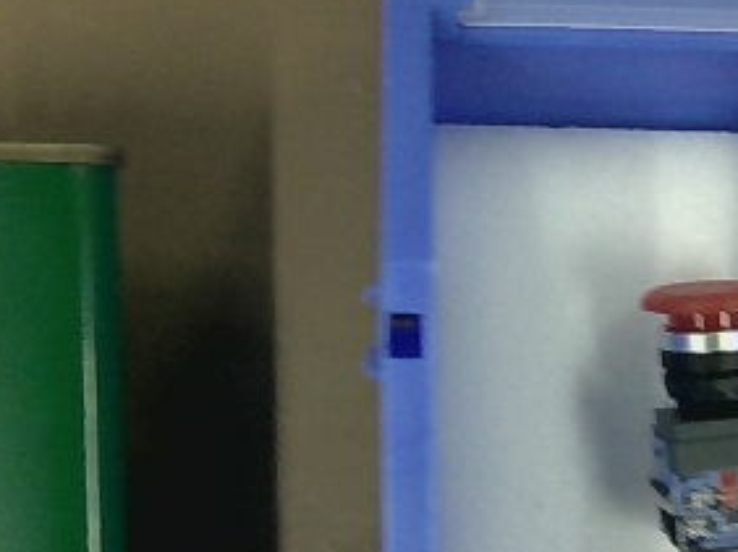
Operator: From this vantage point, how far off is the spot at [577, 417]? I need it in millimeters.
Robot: About 378 millimeters.
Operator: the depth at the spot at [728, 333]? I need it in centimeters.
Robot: Somewhere near 34.6 centimeters.
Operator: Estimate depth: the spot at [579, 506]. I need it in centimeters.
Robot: I'd estimate 37.8 centimeters.
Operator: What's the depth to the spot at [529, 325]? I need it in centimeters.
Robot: Approximately 37.7 centimeters.
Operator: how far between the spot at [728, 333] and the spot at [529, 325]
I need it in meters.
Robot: Around 0.063 meters, point to point.
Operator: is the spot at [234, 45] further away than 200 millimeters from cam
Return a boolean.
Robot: true
